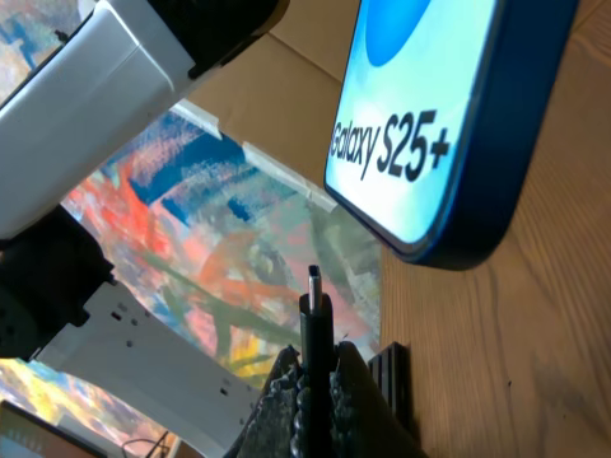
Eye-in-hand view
Determine whether the spot at x=46, y=103 or the spot at x=453, y=107 is closer to the camera. Answer: Comparing how far the spot at x=46, y=103 and the spot at x=453, y=107 are from the camera, the nearer is the spot at x=453, y=107.
Determine whether the spot at x=213, y=379 or the spot at x=290, y=61 is closer to the camera. Answer: Comparing how far the spot at x=213, y=379 and the spot at x=290, y=61 are from the camera, the nearer is the spot at x=213, y=379.
Determine whether the spot at x=246, y=293 or the spot at x=308, y=354 is closer to the camera. Answer: Comparing how far the spot at x=246, y=293 and the spot at x=308, y=354 are from the camera, the nearer is the spot at x=308, y=354.
The spot at x=290, y=61 from the spot at x=246, y=293, distance? Answer: The spot at x=246, y=293 lies at a distance from the spot at x=290, y=61 of about 61.1cm.
